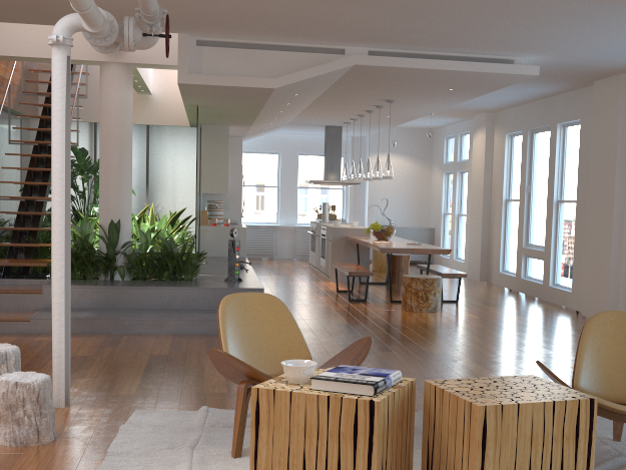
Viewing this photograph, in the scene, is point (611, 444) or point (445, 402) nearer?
point (445, 402)

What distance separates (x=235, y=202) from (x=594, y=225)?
7.23 meters

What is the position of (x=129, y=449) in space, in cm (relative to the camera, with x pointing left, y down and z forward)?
(91, 107, 444)

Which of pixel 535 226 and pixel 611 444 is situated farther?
pixel 535 226

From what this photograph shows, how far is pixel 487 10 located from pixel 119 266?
4.56m

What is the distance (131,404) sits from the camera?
215 inches

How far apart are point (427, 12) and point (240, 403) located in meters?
3.66

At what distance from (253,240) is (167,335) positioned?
1016cm

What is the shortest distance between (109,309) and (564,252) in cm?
585

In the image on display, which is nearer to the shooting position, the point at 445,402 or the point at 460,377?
the point at 445,402

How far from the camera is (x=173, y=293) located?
8.74 metres

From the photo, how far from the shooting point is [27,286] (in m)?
9.05

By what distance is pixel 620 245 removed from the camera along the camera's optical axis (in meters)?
9.50

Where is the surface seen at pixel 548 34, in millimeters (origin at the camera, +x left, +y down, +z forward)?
(-1975, -1680, 7423)

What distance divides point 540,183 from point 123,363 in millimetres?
7337

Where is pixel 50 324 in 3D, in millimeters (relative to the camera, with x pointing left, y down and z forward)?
(2326, 797, 8038)

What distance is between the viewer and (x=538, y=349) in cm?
776

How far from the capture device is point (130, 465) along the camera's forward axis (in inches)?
166

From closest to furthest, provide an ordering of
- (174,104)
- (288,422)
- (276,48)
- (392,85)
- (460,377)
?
(288,422) → (460,377) → (276,48) → (392,85) → (174,104)

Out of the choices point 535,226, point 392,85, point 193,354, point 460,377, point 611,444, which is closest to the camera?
point 611,444

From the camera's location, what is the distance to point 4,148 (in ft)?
38.2

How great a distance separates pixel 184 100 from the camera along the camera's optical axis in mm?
9691

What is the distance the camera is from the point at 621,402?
4.44m
